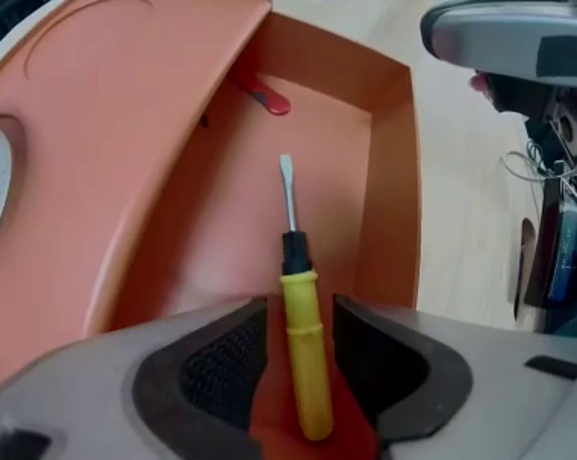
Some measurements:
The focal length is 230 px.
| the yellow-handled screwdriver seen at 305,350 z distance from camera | 113 mm. |
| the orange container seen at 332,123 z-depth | 158 mm. |
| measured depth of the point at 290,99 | 154 mm. |
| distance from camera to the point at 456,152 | 193 mm. |
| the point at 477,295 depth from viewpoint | 164 mm. |
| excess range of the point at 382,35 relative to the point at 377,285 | 101 mm. |
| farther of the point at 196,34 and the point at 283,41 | The point at 283,41. |
